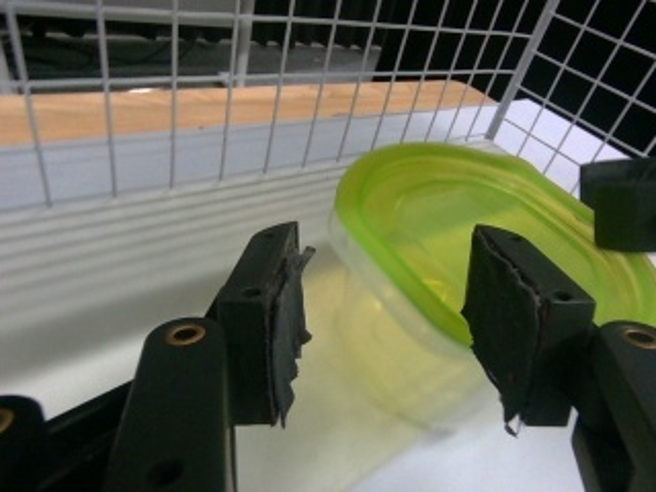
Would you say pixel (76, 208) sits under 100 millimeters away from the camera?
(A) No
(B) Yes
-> (A)
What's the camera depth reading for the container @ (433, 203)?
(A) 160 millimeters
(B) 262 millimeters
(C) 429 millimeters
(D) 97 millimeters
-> (A)
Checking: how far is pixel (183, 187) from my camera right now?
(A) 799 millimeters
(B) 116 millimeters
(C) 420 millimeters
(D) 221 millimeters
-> (D)
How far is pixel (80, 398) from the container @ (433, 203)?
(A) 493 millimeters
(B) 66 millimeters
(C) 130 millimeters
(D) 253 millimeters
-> (C)
